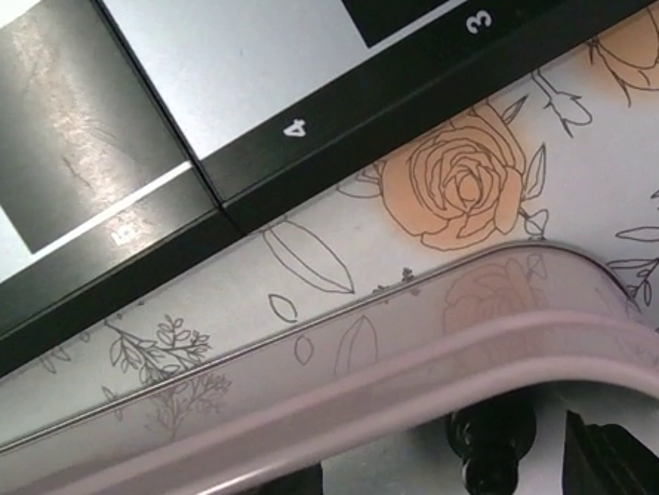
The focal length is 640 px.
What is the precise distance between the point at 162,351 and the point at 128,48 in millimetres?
57

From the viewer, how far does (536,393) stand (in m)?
0.111

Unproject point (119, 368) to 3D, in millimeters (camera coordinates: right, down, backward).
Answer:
(-40, 24, -133)

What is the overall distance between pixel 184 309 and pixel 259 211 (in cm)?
3.3

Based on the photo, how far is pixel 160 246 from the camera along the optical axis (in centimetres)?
10.8

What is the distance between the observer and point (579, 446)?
0.083 meters

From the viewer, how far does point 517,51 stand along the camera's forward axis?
0.090 meters

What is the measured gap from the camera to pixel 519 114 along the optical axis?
0.106 meters

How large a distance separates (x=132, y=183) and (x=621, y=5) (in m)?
0.080

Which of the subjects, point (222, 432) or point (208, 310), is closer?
point (222, 432)

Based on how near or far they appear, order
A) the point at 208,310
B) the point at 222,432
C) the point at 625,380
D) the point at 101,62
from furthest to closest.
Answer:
1. the point at 208,310
2. the point at 101,62
3. the point at 222,432
4. the point at 625,380

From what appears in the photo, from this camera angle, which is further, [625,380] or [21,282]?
[21,282]

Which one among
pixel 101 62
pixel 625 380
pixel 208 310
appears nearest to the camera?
pixel 625 380

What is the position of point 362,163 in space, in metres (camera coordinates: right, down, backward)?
(0.005, -0.013, -0.099)

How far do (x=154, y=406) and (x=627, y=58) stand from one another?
0.337 feet

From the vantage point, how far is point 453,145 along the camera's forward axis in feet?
0.359

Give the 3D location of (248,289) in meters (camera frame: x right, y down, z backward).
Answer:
(-0.015, 0.008, -0.124)

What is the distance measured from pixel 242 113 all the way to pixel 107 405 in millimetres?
68

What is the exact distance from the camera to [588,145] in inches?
4.08

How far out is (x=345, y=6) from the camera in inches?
3.70

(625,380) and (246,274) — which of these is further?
(246,274)

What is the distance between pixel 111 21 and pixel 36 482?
0.073m

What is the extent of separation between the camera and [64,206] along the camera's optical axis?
0.111 metres
